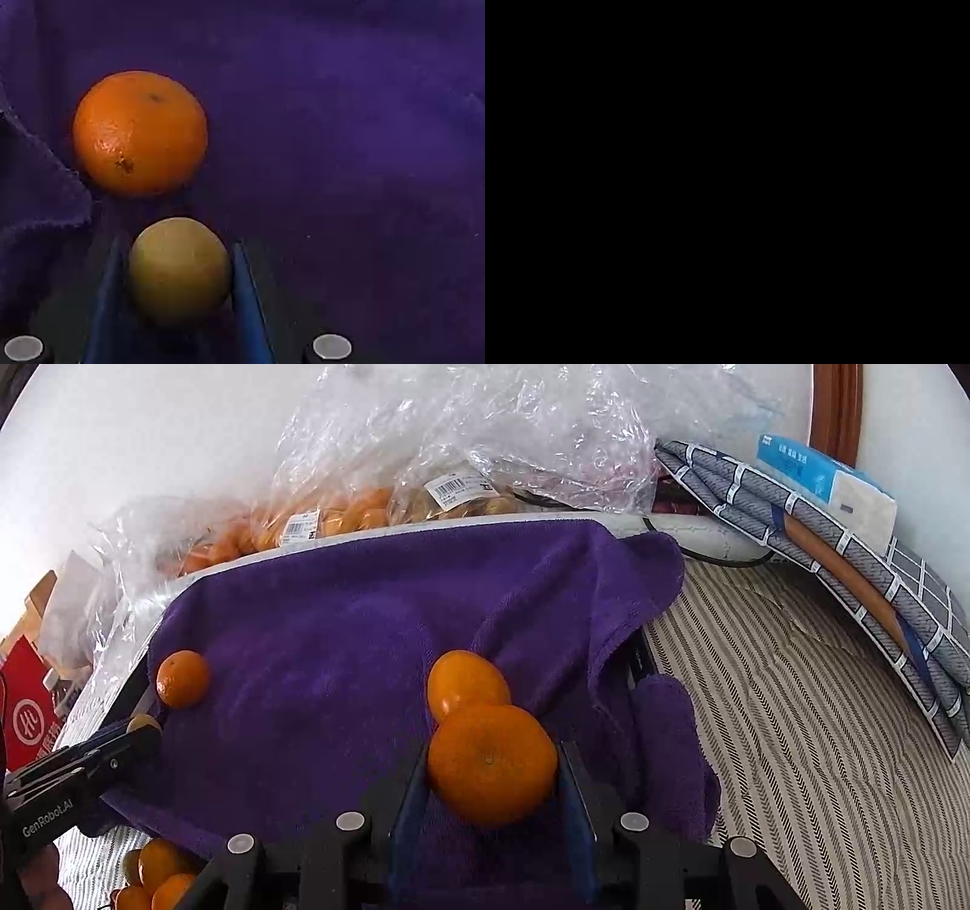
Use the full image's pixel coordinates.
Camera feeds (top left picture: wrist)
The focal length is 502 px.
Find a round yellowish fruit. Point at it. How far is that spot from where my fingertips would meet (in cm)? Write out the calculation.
Where the fingertips would meet: at (174, 255), depth ≈ 13.1 cm
Round yellowish fruit: at (179, 269), depth ≈ 11.0 cm
Ahead = object depth - fingertip depth = 11.0 - 13.1 = -2.1 cm
Right of the fingertips ≈ 0.1 cm
Down from the fingertips ≈ -0.2 cm
Straight-line distance = √(ahead² + right² + down²) = √((-2.1)² + 0.1² + (-0.2)²) = 2.1 cm
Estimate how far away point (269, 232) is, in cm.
15.8
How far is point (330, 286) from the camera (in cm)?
14.8
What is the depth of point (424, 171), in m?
0.190
